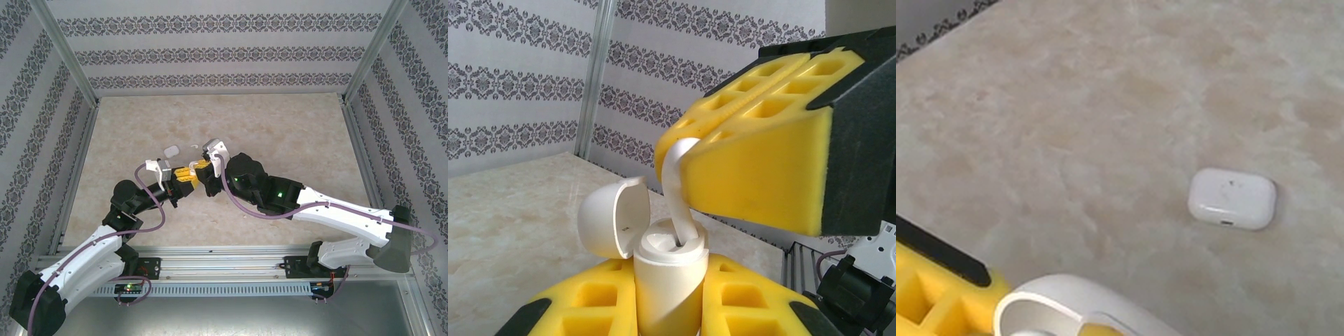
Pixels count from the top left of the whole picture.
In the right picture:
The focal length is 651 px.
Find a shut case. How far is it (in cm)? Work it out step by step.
Location: (1231, 198)
Opposite edges: (1190, 191), (1275, 206)
Size in the image = √((1275 − 1190)² + (206 − 191)²) = 86 px
Real size ≈ 5.9 cm
Depth = focal length × real size ÷ size in the image = 651 × 5.9 ÷ 86 = 44.7 cm
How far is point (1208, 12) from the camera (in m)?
0.65
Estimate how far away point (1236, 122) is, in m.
0.54
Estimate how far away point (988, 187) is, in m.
0.53
